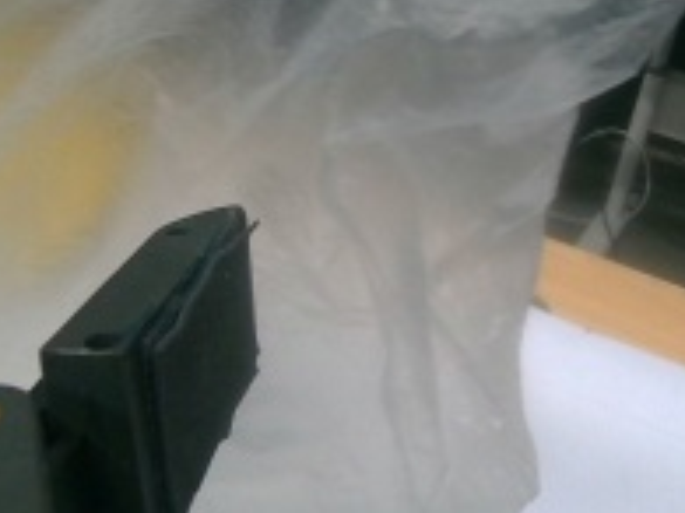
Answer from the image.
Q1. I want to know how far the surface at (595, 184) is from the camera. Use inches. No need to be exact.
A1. 68 in

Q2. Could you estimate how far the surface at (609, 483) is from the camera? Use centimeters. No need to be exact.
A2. 31 cm

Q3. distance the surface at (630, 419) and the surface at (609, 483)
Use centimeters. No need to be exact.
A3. 4 cm

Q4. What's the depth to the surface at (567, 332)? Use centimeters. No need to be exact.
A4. 38 cm

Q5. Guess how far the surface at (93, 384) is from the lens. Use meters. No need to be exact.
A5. 0.07 m

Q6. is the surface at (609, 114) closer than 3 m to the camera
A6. Yes

